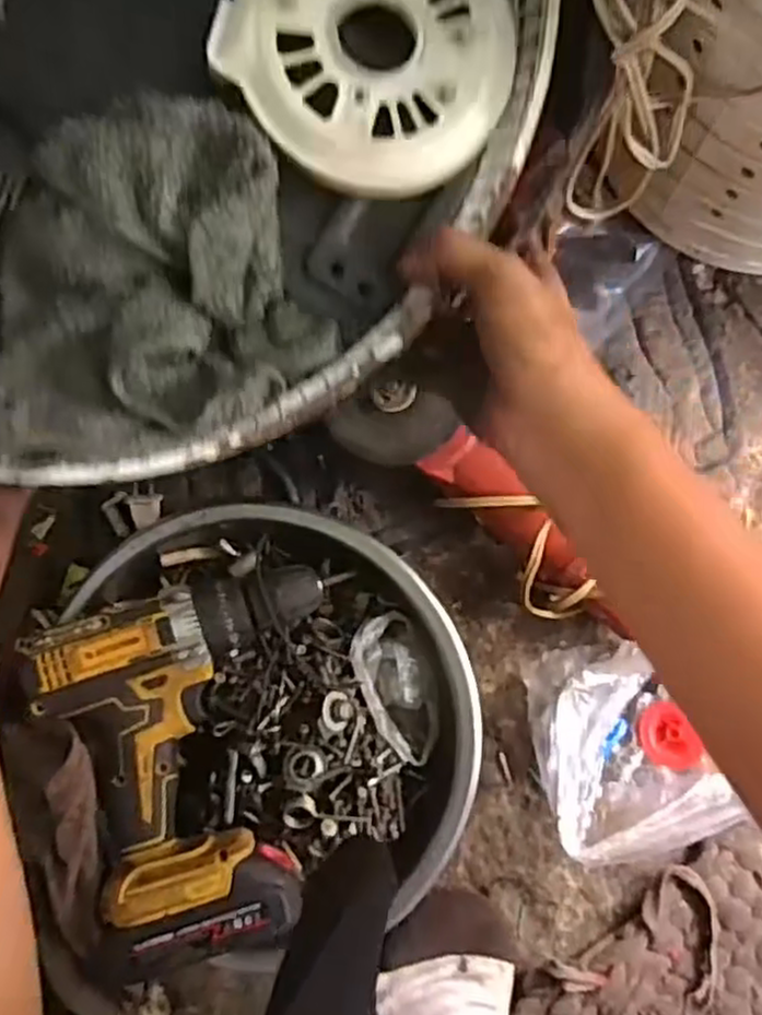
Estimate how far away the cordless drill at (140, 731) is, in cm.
50.7
